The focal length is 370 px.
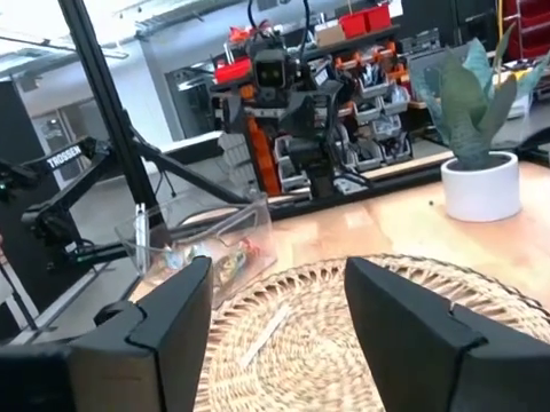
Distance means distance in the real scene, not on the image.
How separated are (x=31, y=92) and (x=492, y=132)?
4902mm

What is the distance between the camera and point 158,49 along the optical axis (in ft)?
15.10

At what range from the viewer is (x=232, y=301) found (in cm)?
48.9

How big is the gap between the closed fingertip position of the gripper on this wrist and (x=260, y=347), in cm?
30.5

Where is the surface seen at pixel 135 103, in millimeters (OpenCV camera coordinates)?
(-1827, -1345, 4697)

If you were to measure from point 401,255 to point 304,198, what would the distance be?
0.32m

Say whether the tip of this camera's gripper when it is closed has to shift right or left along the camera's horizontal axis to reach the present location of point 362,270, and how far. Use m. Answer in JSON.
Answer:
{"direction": "right", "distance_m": 0.021}

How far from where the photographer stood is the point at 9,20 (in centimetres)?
362.4

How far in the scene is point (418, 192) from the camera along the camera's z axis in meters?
0.69

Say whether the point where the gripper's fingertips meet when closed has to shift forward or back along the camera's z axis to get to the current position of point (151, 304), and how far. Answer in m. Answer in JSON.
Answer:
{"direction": "back", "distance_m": 0.039}

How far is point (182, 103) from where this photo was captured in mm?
4798

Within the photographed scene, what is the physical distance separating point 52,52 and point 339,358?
16.016 feet

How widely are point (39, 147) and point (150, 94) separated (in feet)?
6.80

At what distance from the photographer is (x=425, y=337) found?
0.07m

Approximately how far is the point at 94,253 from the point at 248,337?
55.4 centimetres

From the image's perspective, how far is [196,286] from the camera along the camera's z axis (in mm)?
80

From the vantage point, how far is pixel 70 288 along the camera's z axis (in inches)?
114.31

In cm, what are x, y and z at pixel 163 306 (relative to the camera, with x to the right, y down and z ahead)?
(-2.2, 1.9, 7.0)

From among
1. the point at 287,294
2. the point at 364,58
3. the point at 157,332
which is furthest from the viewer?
the point at 364,58

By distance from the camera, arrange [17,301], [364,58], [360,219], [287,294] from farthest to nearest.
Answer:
1. [17,301]
2. [364,58]
3. [360,219]
4. [287,294]

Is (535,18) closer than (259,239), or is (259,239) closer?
(259,239)

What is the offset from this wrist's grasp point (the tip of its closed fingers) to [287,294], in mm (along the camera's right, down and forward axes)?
(13, 93, 358)

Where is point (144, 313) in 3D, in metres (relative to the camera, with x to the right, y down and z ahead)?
(-0.024, 0.020, 0.067)

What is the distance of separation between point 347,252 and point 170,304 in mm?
493

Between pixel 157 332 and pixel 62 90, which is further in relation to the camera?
pixel 62 90

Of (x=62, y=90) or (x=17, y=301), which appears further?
(x=62, y=90)

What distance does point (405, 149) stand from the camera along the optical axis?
2.26 m
